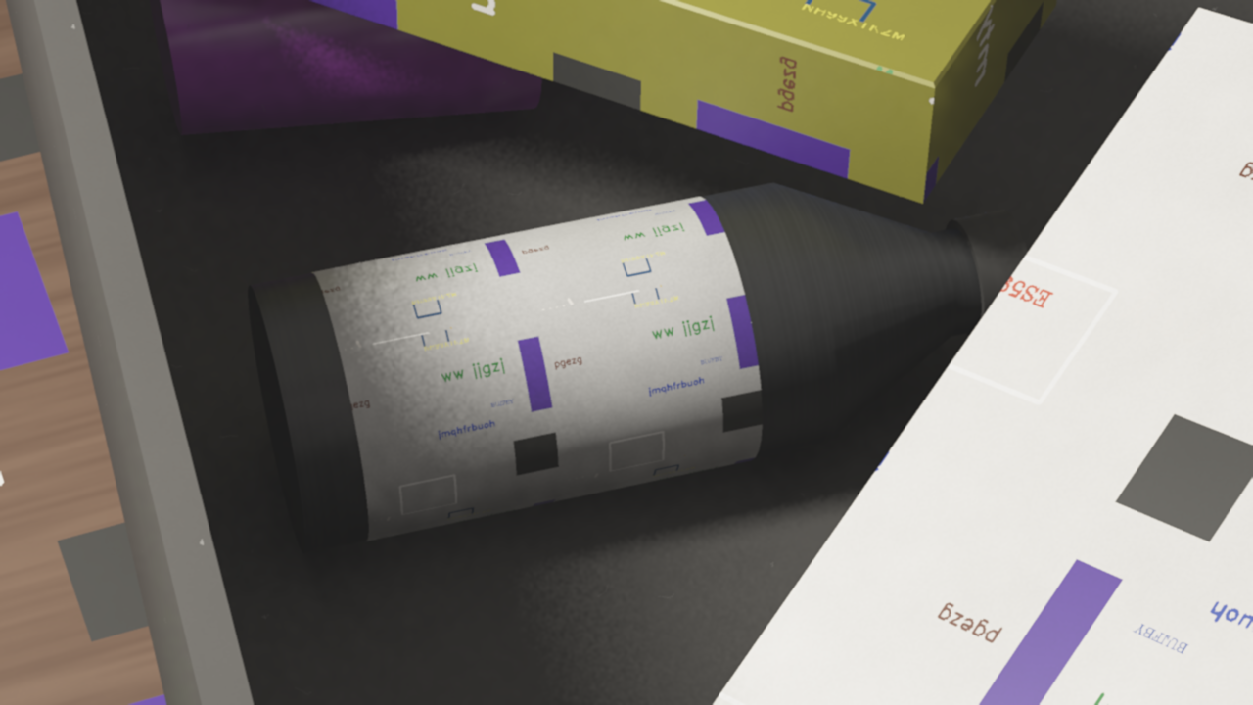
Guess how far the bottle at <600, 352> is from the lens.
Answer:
797 millimetres
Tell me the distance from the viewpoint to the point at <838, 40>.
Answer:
800 millimetres
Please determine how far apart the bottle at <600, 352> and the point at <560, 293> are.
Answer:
17 millimetres
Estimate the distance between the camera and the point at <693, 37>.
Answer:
813 millimetres
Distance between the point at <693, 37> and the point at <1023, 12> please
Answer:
86 millimetres
